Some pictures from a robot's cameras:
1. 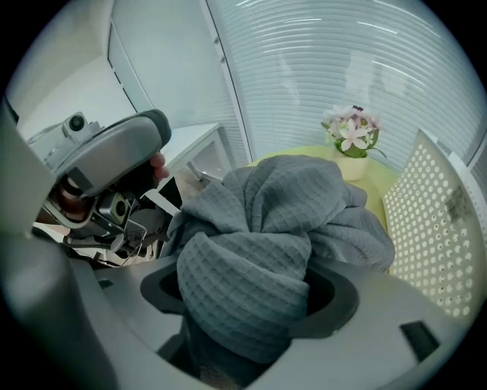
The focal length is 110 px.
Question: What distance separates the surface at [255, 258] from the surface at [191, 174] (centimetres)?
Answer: ~196.6 cm

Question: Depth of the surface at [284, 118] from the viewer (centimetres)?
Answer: ~46.5 cm

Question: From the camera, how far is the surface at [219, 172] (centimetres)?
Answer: ~127.1 cm

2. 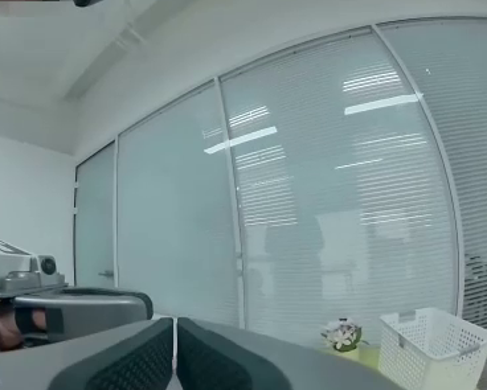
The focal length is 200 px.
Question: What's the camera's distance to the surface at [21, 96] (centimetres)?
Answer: ~140.1 cm

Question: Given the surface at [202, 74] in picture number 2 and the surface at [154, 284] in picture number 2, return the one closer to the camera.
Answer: the surface at [154, 284] in picture number 2

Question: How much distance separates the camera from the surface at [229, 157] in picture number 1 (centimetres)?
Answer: ~93.1 cm

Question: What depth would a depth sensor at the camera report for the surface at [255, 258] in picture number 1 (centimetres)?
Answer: ~6.6 cm

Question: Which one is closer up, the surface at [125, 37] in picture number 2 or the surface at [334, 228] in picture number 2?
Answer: the surface at [334, 228] in picture number 2

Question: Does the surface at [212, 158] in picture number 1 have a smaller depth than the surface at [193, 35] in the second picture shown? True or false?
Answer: true

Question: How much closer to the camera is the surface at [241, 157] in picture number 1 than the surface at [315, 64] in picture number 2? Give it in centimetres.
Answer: 30.5 cm

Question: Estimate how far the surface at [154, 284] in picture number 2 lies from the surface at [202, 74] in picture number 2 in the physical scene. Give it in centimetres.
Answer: ~164.1 cm

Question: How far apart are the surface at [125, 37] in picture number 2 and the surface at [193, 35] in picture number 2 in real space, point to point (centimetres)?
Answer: ~85.1 cm

